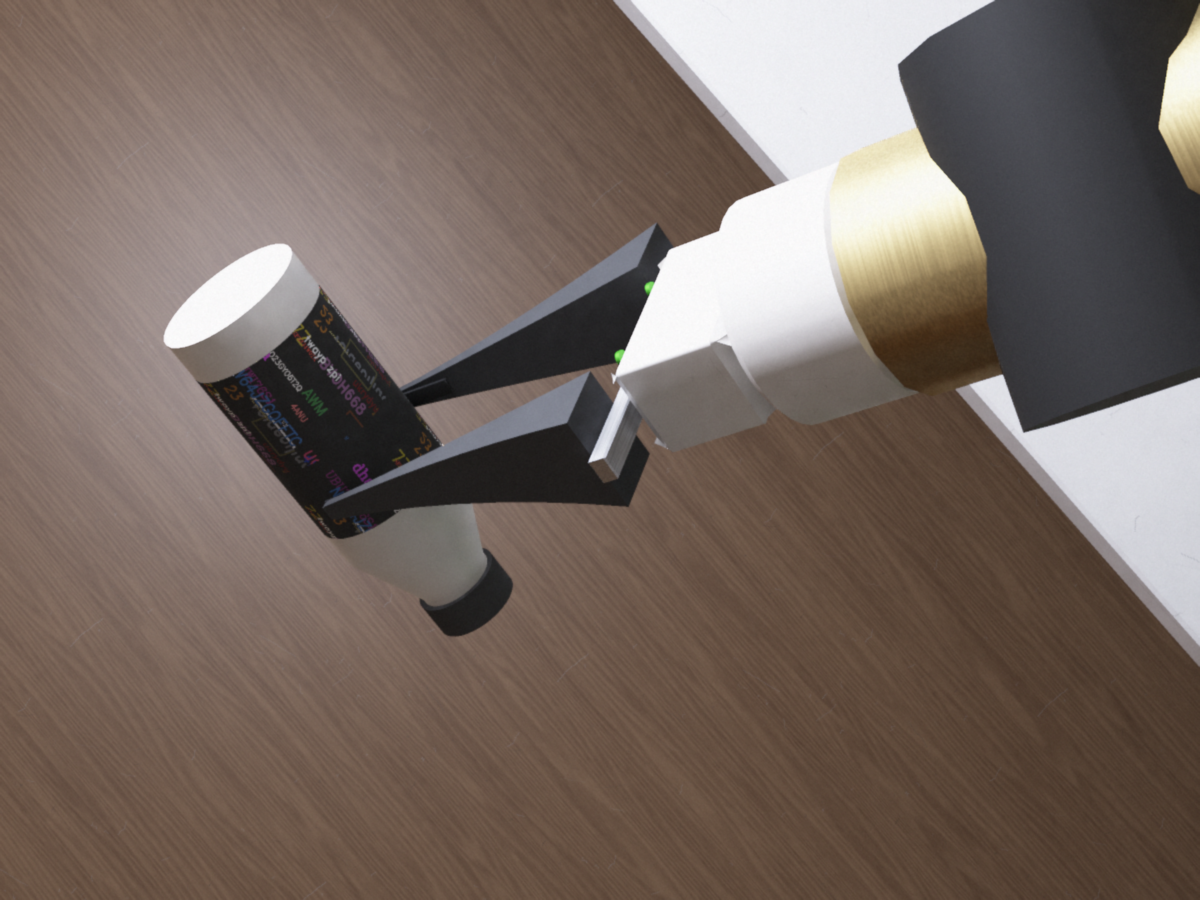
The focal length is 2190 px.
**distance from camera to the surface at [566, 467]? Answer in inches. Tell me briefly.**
The camera is 25.0 inches from the surface at [566, 467].

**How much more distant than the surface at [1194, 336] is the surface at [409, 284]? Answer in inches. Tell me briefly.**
By about 44.5 inches.

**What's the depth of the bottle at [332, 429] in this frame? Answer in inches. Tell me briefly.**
The bottle at [332, 429] sits about 27.3 inches away.

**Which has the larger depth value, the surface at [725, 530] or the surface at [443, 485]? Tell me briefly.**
The surface at [725, 530], it's more distant.

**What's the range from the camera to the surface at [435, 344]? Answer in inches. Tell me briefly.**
Depth: 65.1 inches.

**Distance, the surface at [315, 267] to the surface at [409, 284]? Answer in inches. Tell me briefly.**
Roughly 2.8 inches in a straight line.

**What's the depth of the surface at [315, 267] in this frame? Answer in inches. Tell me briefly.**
It's about 65.2 inches away.

